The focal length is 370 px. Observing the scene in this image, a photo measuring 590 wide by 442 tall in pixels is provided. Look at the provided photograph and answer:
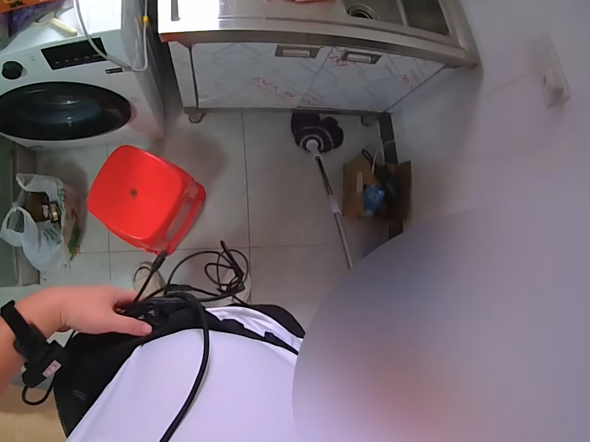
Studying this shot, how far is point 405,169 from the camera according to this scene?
136.6cm

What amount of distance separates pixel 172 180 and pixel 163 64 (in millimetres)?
525

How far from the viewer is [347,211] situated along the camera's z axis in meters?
1.467

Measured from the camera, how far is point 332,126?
1.495 m

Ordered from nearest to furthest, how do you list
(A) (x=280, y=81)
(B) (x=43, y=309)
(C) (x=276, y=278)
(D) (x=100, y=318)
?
(B) (x=43, y=309), (D) (x=100, y=318), (A) (x=280, y=81), (C) (x=276, y=278)

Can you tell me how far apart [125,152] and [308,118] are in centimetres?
75.0

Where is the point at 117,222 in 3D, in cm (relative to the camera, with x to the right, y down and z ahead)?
(-52.5, 0.0, 100.6)

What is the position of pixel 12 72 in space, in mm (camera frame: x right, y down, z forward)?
(-614, -373, 615)

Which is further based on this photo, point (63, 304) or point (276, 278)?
point (276, 278)

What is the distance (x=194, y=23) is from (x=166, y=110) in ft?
1.231

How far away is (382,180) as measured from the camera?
55.67 inches

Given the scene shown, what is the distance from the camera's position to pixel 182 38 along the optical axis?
759mm

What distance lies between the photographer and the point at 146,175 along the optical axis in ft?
3.316

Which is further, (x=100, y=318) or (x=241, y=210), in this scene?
(x=241, y=210)

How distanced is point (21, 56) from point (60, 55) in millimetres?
95

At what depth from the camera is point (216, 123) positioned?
4.658ft

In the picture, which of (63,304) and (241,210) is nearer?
(63,304)

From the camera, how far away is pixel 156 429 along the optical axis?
0.233 m

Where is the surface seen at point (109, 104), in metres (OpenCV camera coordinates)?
(-0.526, -0.361, 0.956)

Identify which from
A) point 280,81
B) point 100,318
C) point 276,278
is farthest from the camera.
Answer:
point 276,278

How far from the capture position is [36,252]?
41.42 inches

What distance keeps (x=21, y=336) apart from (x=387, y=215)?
4.336 feet

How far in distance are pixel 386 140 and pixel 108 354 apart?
136.9 cm
